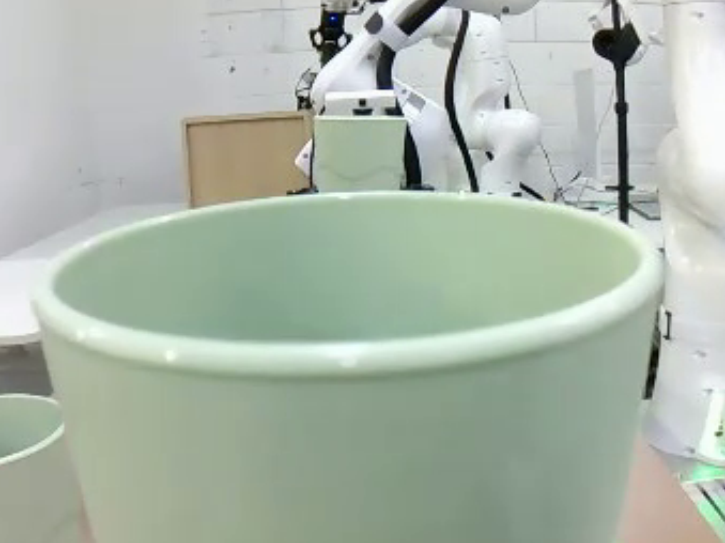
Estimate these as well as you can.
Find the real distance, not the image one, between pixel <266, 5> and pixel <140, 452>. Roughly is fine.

roughly 3.66 metres

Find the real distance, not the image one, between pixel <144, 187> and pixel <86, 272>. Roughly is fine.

roughly 3.61 metres

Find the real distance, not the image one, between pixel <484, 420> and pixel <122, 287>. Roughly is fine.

roughly 0.07 metres

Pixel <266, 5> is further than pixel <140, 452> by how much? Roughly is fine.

roughly 3.41 metres

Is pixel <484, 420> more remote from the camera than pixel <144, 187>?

no

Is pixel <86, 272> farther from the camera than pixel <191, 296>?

no

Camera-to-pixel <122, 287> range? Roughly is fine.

roughly 0.11 metres

